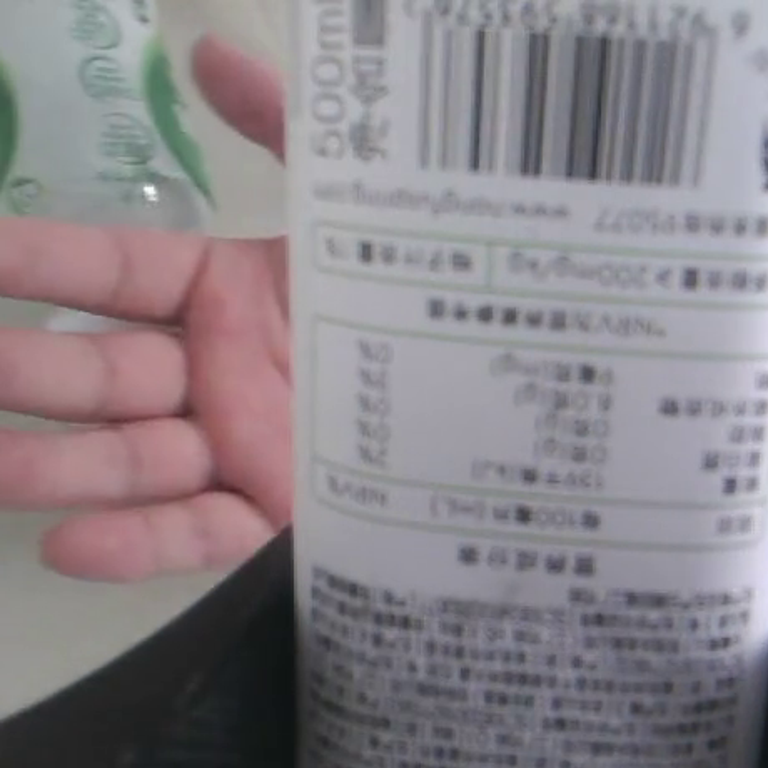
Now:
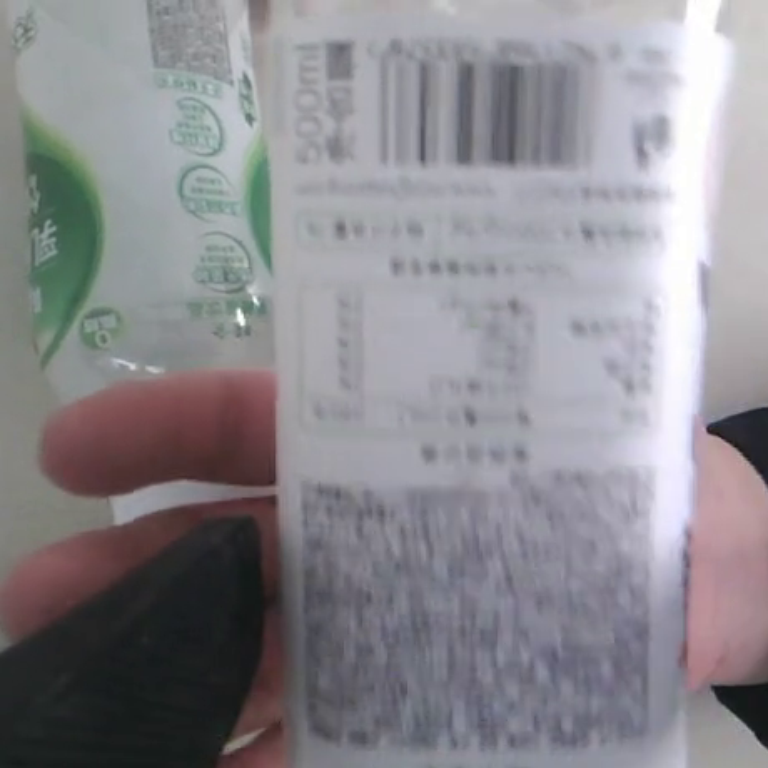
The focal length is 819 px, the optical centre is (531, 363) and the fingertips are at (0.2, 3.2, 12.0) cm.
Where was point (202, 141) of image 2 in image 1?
[99, 36]
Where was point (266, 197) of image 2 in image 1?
[166, 90]
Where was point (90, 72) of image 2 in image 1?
out of view
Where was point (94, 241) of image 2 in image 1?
[12, 125]
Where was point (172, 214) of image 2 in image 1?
[77, 98]
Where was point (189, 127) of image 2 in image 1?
[86, 24]
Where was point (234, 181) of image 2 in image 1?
[130, 70]
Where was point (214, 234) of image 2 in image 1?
[115, 115]
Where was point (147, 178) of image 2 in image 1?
[53, 69]
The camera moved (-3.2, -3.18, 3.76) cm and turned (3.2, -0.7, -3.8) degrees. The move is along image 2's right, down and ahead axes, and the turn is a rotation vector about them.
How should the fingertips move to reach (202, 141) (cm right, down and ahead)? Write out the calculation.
Match in image 1: (99, 36)
Lens distortion: small
Corrected for the turn = (99, 36) rotated by (-3.2, 0.7, 3.8) degrees = (141, 63)
Disparity in y = 63 - 141 = -78 px
Pixels from centre = 63 - 363 = -300 px
Depth = (focal length * move down - pixels from centre * move ahead) / disparity = (819 * (-3.18) - (-300) * 3.76) / (-78) = (-2604.42 - (-1128)) / (-78) = -1476.42 / (-78) = 18.9 cm
Right of the camera = (x - centre x) * depth / focal length = (202 - 531) * 18.9 / 819 = -7.6 cm
Down from the camera = (y - centre y) * depth / focal length = (141 - 363) * 18.9 / 819 = -5.1 cm
From the fingertips = (right, down, depth) - fingertips = (-7.6, -5.1, 18.9) - (0.2, 3.2, 12.0) = (-7.8, -8.3, 6.9) cm
Is that point where the fingertips would close? no
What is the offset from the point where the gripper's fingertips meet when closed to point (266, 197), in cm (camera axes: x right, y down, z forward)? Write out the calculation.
Match in image 1: (166, 90)
Lens distortion: small
Corrected for the turn = (166, 90) rotated by (-3.2, 0.7, 3.8) degrees = (201, 119)
Disparity in y = 119 - 197 = -78 px
Pixels from centre = 119 - 363 = -244 px
Depth = (focal length * move down - pixels from centre * move ahead) / disparity = (819 * (-3.18) - (-244) * 3.76) / (-78) = (-2604.42 - (-917.44)) / (-78) = -1686.98 / (-78) = 21.6 cm
Right of the camera = (x - centre x) * depth / focal length = (266 - 531) * 21.6 / 819 = -7.0 cm
Down from the camera = (y - centre y) * depth / focal length = (197 - 363) * 21.6 / 819 = -4.4 cm
From the fingertips = (right, down, depth) - fingertips = (-7.0, -4.4, 21.6) - (0.2, 3.2, 12.0) = (-7.2, -7.6, 9.6) cm
Is that point where the fingertips would close? no
